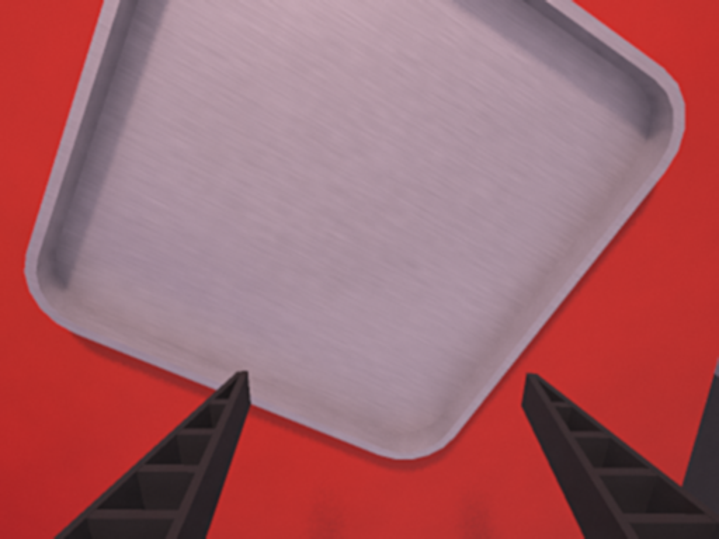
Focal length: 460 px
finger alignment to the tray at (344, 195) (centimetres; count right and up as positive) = [-2, +4]
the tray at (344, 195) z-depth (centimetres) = 28
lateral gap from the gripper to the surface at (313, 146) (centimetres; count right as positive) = -4
